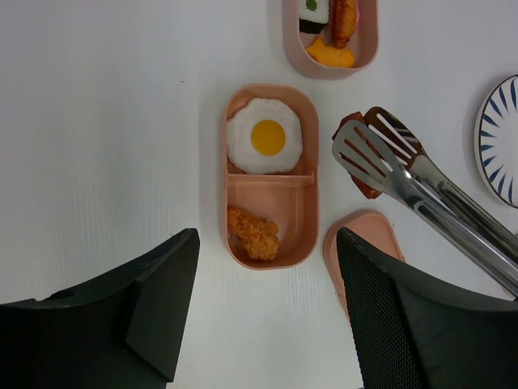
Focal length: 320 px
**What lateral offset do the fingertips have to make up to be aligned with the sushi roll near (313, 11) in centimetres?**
Right by 5.2 cm.

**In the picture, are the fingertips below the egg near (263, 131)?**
Yes.

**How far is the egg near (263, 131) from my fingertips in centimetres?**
Approx. 21.9 cm.

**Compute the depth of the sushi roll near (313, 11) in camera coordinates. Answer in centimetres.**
Approx. 34.9 cm.

